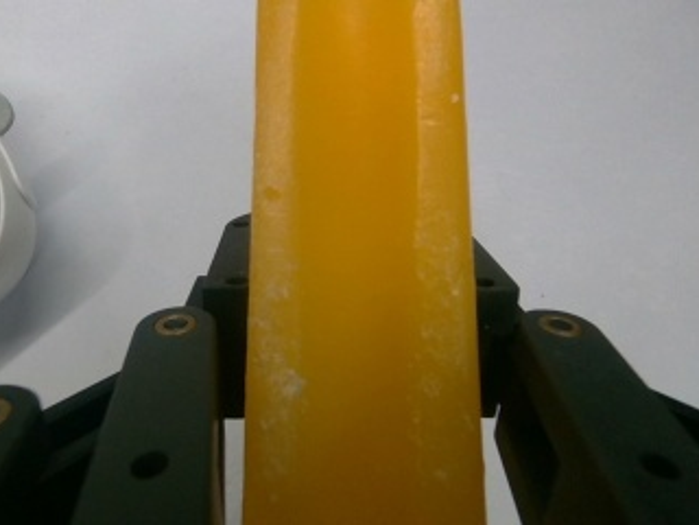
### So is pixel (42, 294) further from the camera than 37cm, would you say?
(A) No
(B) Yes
A

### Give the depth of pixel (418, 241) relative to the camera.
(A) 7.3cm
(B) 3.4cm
A

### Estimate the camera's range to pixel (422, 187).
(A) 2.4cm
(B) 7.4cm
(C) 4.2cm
B

